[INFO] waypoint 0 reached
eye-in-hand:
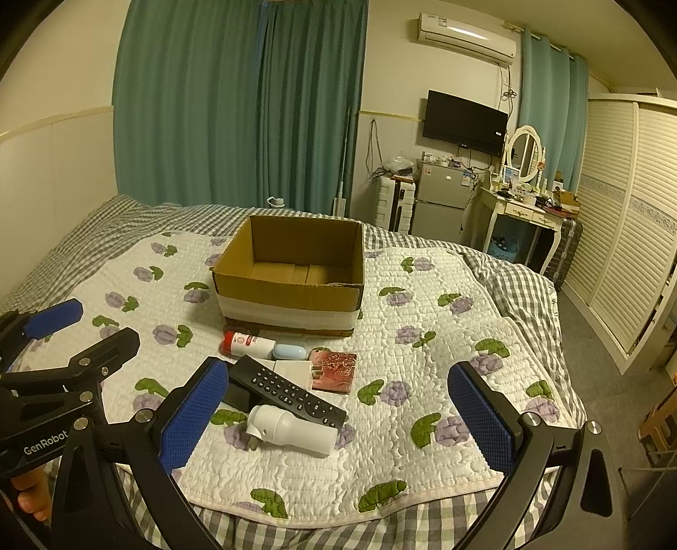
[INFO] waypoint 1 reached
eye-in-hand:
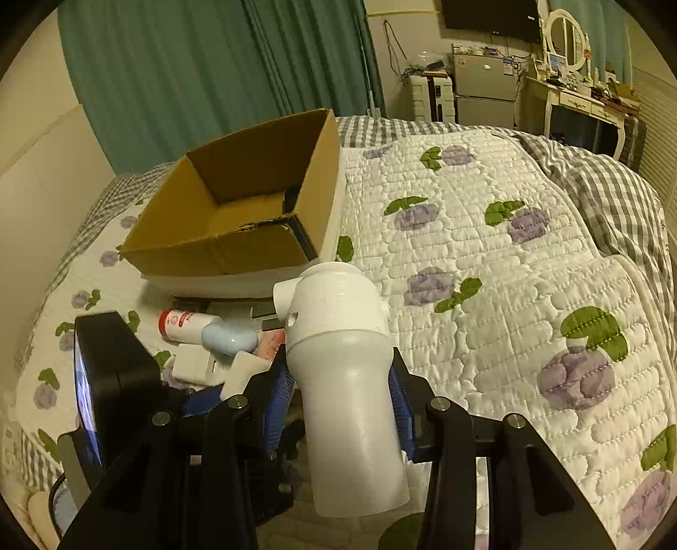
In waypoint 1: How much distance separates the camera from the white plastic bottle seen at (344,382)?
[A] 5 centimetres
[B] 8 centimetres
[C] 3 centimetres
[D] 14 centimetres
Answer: [B] 8 centimetres
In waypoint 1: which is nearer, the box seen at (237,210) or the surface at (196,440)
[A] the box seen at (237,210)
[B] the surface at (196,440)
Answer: [B] the surface at (196,440)
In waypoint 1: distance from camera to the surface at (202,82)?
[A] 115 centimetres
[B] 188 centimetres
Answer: [A] 115 centimetres
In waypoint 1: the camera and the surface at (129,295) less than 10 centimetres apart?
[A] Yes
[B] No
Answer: [B] No
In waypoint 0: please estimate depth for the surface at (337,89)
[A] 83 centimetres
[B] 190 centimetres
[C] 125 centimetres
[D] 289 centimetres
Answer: [B] 190 centimetres
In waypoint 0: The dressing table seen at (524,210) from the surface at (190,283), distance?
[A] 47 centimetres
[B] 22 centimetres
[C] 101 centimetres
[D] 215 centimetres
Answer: [D] 215 centimetres
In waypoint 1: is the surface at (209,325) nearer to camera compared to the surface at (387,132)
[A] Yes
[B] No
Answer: [A] Yes
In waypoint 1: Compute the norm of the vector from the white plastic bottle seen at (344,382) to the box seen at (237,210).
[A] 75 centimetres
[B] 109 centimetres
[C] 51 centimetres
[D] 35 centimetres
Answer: [D] 35 centimetres
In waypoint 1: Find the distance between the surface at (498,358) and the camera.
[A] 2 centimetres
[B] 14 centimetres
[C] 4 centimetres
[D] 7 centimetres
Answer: [B] 14 centimetres
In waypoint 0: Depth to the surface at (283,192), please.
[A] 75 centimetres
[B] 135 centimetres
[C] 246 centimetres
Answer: [C] 246 centimetres
